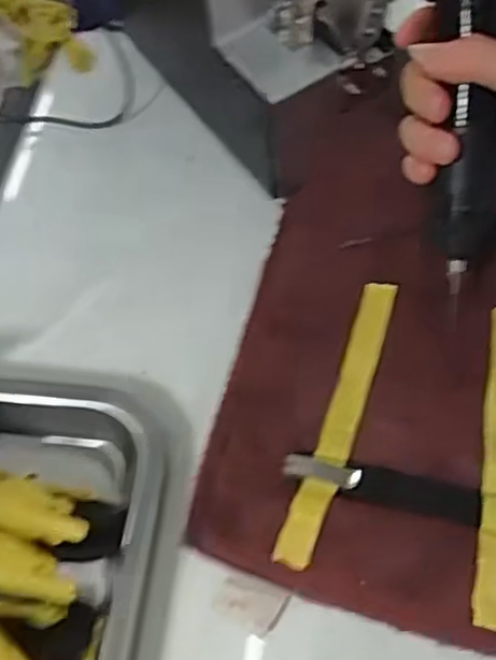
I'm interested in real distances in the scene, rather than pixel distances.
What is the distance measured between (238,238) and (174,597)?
214mm

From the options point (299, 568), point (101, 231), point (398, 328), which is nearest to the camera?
point (299, 568)

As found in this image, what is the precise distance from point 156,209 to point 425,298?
176 mm

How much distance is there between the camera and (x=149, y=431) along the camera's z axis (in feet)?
1.214

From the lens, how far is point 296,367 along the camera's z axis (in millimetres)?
387

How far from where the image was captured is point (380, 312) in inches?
15.69

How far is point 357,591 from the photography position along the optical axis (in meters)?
0.330

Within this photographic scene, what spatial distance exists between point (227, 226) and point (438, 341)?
0.148m

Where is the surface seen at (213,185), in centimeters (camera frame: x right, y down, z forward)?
(-2.0, -8.9, 46.8)

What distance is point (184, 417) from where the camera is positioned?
0.381 m

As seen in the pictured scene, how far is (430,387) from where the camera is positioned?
0.376 m

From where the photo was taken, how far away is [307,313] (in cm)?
40.6

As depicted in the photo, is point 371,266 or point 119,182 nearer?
point 371,266

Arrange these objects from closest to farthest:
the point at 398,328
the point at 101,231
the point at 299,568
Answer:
1. the point at 299,568
2. the point at 398,328
3. the point at 101,231

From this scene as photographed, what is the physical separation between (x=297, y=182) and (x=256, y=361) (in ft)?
0.389

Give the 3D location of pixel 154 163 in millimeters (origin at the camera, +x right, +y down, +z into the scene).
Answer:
(-58, -104, 476)

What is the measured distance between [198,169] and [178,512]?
0.223 metres

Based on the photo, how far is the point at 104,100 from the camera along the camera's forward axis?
502 millimetres

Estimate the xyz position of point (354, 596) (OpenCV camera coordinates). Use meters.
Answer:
(0.049, 0.122, 0.330)

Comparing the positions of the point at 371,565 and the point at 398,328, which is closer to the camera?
the point at 371,565

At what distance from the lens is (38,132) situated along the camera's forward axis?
48.9 centimetres

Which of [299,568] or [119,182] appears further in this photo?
[119,182]

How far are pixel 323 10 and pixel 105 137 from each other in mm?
165
